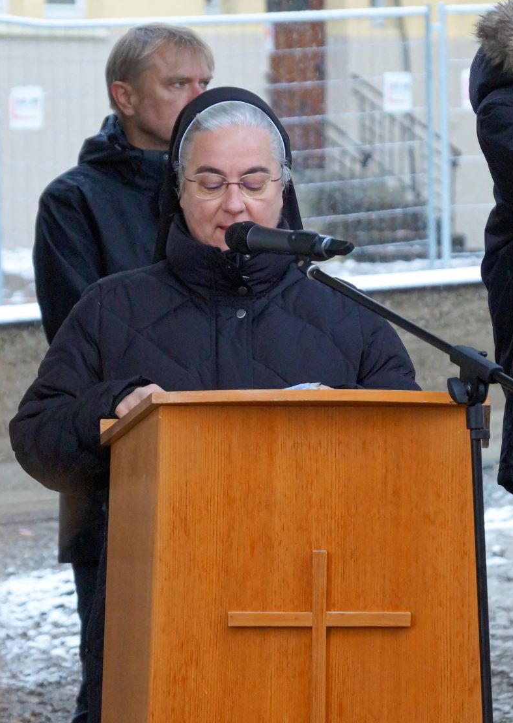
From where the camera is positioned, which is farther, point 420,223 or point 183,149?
point 420,223

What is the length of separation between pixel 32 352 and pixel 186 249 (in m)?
8.52

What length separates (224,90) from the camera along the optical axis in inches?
209

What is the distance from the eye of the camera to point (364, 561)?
3.82 metres

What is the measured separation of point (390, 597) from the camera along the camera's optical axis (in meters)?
3.82

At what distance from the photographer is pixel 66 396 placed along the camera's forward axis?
16.5 ft

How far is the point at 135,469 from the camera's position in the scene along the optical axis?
413 cm

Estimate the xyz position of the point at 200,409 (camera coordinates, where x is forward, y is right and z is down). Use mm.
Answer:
(3805, -81, 70)

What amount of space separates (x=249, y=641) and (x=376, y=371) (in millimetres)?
1467

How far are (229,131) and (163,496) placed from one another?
61.9 inches

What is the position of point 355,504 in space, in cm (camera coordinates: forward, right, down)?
(382, 14, 21)

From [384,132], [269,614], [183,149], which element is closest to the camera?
[269,614]

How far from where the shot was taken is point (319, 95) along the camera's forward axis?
15558 millimetres

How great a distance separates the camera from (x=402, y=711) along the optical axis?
12.4 feet

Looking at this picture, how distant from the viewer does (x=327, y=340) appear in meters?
5.13

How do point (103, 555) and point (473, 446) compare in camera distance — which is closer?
point (473, 446)

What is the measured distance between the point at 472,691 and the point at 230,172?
1.62 meters

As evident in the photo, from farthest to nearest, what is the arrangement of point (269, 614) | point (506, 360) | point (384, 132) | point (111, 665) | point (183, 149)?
point (384, 132) → point (506, 360) → point (183, 149) → point (111, 665) → point (269, 614)

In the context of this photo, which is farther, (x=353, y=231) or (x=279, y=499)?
(x=353, y=231)

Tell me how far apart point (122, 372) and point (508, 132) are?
5.10 feet

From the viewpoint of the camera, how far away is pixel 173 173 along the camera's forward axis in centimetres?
544

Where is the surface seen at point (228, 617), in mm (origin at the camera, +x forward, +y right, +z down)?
(3751, -39, 364)

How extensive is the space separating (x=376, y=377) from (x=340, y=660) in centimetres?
142
